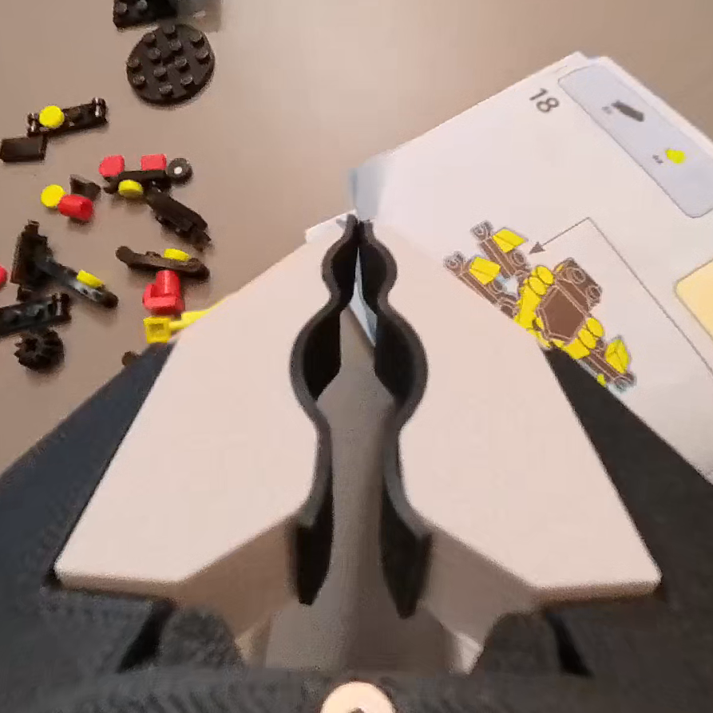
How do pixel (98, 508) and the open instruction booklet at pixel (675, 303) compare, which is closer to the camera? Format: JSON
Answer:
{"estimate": "pixel (98, 508)"}
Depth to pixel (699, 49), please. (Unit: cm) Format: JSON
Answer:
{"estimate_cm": 19.3}
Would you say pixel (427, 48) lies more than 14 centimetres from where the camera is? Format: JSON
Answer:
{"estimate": true}
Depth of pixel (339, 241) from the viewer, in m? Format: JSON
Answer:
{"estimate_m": 0.120}
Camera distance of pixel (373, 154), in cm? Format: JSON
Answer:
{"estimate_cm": 20.3}
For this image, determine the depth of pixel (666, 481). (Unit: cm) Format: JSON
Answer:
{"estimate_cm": 7.6}
